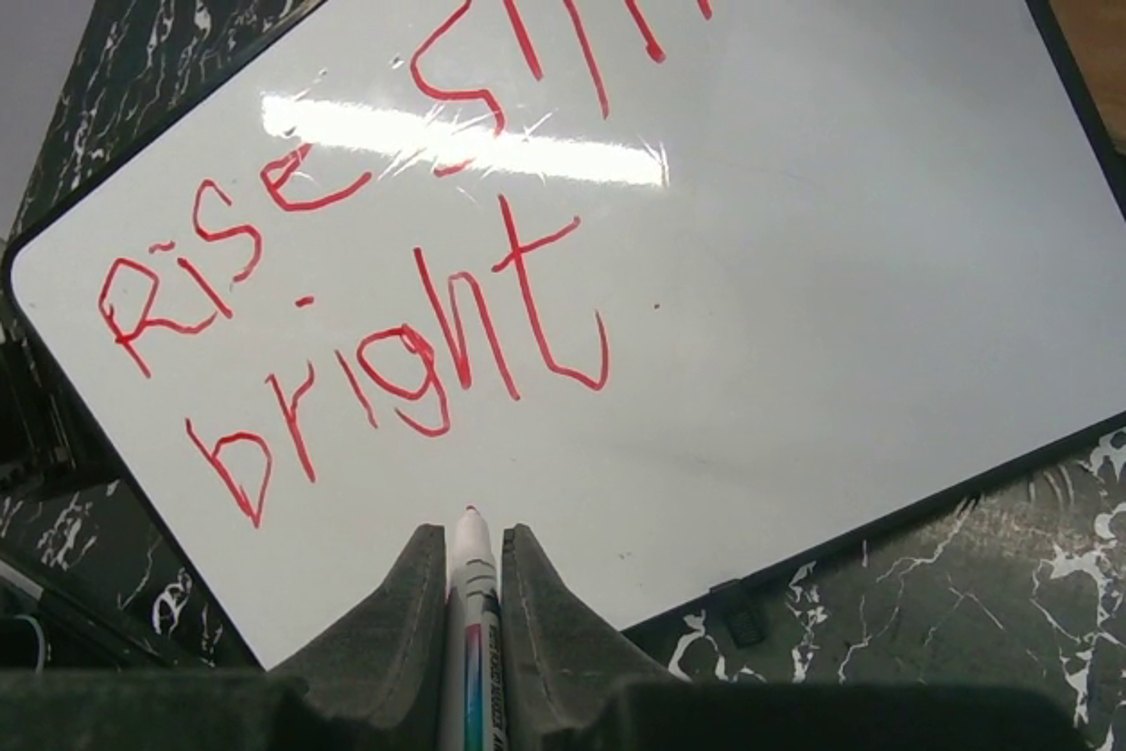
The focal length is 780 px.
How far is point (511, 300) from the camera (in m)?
0.32
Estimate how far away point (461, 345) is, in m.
0.33
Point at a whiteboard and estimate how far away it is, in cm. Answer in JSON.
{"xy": [777, 223], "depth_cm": 29.2}
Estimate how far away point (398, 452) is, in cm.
34.7
